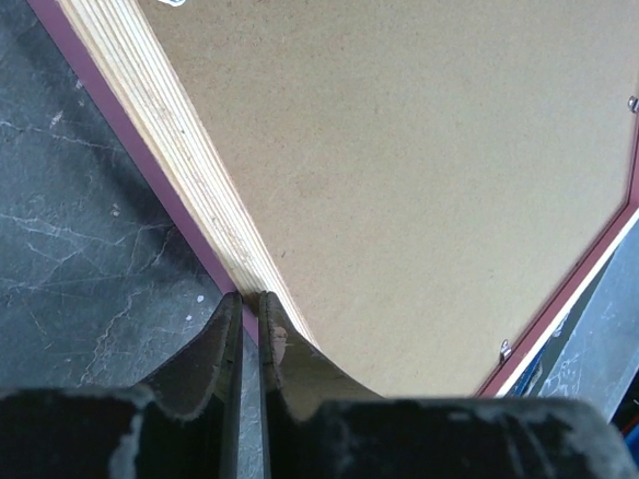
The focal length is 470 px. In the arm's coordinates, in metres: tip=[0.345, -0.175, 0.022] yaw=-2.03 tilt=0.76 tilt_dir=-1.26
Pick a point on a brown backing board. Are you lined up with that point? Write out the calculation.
Brown backing board: at (429, 167)
Where the gripper would land, going straight down: (224, 284)
Offset right in the image ≈ 0.107 m
Offset up in the image ≈ 0.026 m
Image right, in the arm's axes = (cos(yaw), sin(yaw)) = (cos(-2.03), sin(-2.03)) = (-0.443, -0.896)
Image up, in the arm's axes = (-sin(yaw), cos(yaw)) = (0.896, -0.443)
Move = offset right * image right + offset up * image up = 0.107 * (-0.443, -0.896) + 0.026 * (0.896, -0.443) = (-0.024, -0.107) m
New position = tip + move = (0.345, -0.175) + (-0.024, -0.107) = (0.321, -0.282) m
Length of the move = sqrt((-0.024)^2 + (-0.107)^2) = 0.110 m
Lined up (within 0.02 m)? 0.110 >= 0.02, so no
